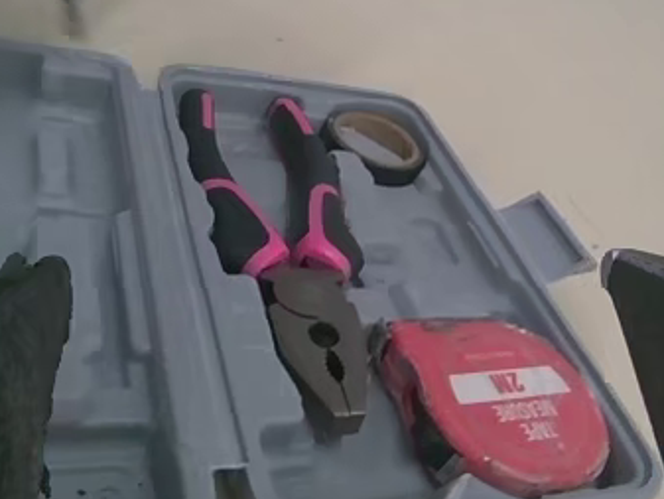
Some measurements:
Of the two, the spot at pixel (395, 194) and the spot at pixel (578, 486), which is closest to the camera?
the spot at pixel (578, 486)

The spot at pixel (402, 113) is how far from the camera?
13.2 in

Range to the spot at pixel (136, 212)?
8.9 in

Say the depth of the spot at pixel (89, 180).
9.3 in

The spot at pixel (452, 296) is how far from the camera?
10.1 in

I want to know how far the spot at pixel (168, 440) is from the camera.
6.9 in

